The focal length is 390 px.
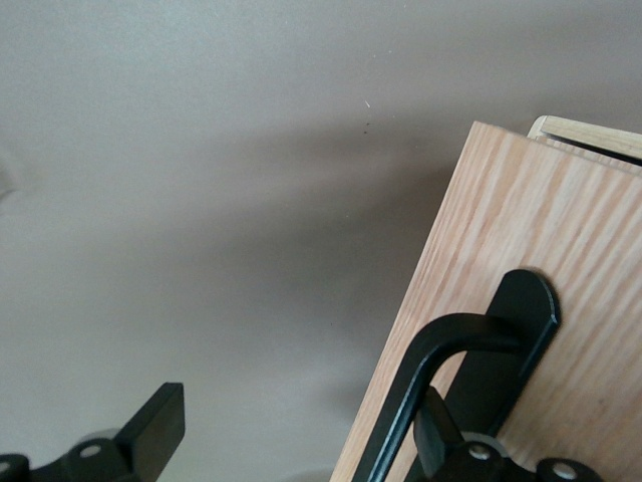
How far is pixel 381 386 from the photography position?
0.730 feet

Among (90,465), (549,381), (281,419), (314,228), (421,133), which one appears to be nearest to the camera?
(90,465)

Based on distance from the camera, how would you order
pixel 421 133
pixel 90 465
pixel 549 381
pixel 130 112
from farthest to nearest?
pixel 421 133
pixel 130 112
pixel 549 381
pixel 90 465

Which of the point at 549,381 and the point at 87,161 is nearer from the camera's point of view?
the point at 549,381

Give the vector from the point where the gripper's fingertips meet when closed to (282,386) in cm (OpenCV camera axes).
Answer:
(-3.7, 11.3, 29.8)

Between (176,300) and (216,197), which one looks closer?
(216,197)

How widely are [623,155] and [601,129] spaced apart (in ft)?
0.10

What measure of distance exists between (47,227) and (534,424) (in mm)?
388

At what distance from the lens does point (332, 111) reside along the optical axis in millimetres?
333

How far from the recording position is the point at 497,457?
0.10 m

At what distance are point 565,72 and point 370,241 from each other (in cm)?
22.9

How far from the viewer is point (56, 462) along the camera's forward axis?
0.345ft

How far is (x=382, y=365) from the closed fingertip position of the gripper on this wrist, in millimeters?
78

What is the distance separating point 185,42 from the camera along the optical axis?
11.65 inches

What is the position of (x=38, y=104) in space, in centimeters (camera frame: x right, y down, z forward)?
(-22.2, -11.0, 30.1)

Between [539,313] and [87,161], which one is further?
[87,161]

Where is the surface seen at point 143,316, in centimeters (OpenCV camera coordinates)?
(-18.3, 7.2, 39.5)

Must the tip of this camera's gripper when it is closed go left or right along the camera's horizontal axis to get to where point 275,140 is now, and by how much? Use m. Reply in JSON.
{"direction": "left", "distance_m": 0.030}

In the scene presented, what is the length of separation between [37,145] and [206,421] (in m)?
0.35

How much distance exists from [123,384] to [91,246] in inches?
6.67

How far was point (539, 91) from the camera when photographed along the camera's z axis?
1.141 feet

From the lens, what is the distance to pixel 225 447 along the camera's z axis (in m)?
0.49

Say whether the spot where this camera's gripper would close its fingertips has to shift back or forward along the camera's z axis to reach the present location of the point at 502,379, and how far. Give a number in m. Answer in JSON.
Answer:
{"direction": "back", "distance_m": 0.026}

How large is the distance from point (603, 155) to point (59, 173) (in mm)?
439

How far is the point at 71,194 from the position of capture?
0.33m

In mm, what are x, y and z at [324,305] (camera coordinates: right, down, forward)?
(1, 63, 418)

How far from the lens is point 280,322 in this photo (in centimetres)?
42.0
